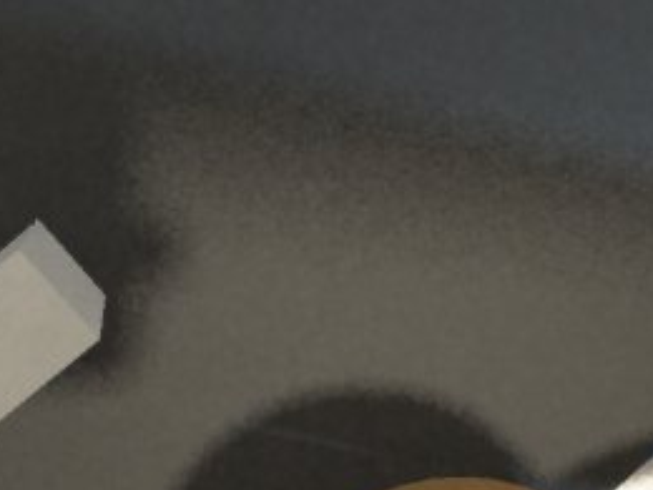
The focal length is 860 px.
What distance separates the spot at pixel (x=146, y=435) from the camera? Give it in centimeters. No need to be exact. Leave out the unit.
19

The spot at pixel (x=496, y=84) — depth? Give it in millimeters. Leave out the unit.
192

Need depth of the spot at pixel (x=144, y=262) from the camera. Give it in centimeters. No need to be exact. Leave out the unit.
18

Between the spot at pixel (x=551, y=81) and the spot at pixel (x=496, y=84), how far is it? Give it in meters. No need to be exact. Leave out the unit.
0.01

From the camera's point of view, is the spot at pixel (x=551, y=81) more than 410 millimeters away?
No

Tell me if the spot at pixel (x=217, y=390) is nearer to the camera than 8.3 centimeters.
No

